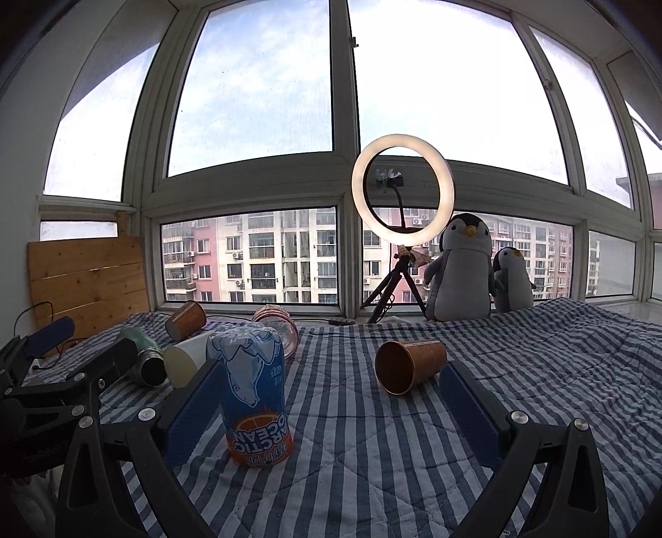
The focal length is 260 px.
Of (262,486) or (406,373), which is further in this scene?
(406,373)

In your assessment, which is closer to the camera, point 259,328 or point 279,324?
point 259,328

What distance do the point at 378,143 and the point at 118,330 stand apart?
0.811 metres

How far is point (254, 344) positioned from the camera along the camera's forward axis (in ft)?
0.608

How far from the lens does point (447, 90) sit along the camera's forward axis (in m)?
0.618

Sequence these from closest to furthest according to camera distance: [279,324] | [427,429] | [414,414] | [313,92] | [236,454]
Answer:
[236,454] < [427,429] < [414,414] < [279,324] < [313,92]

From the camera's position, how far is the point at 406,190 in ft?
2.043

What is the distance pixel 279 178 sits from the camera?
67.2 cm

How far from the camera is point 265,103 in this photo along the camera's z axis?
2.138 ft

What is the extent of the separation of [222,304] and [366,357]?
0.568 metres

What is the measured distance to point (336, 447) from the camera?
8.76 inches

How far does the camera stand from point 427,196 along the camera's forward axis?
624 millimetres

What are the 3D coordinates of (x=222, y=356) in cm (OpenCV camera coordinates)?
(-8.4, 5.3, 17.7)

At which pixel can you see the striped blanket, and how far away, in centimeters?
(372,455), 20.7 centimeters

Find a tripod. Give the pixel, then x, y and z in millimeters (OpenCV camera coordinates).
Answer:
(395, 276), at (154, -26, 612)

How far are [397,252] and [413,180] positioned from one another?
20.6 cm

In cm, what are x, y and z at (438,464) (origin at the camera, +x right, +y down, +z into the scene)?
(9.9, 16.5, 18.1)

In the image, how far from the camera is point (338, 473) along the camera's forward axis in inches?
7.28

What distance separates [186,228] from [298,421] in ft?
2.586
